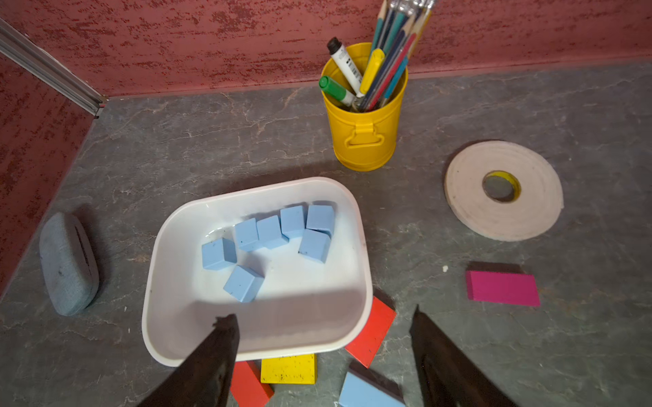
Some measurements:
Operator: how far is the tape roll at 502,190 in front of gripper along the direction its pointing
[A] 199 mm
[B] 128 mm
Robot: A
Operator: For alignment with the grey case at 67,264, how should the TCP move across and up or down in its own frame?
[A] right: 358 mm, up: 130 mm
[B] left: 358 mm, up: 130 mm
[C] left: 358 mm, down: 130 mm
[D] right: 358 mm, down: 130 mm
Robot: C
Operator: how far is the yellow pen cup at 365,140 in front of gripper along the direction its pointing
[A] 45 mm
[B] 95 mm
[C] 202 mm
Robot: C
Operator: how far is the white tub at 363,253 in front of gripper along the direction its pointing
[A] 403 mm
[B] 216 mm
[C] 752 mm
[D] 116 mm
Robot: D
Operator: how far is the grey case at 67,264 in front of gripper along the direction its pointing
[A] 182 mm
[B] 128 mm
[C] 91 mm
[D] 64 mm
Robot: A
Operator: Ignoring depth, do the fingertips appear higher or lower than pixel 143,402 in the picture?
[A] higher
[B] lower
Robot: A
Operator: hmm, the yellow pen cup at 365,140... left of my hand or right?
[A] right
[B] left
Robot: A
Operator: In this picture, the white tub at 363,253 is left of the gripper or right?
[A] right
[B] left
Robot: A
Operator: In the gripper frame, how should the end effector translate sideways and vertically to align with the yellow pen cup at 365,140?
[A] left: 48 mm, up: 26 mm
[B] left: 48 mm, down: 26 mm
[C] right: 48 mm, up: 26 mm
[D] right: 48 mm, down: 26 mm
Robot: C
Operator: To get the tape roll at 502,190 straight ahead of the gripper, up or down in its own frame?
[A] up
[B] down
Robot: B
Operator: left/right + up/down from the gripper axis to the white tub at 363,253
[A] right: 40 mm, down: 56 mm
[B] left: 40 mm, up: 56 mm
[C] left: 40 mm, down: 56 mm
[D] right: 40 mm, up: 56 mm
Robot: A
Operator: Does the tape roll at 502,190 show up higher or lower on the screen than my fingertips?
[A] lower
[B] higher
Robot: B
